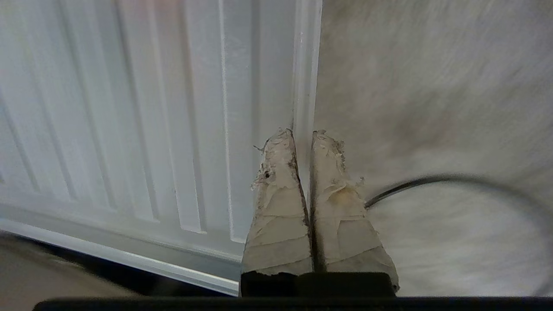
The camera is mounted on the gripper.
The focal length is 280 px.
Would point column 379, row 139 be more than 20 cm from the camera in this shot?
Yes.

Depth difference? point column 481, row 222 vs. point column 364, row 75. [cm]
5.8

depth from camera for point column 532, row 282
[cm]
30.3

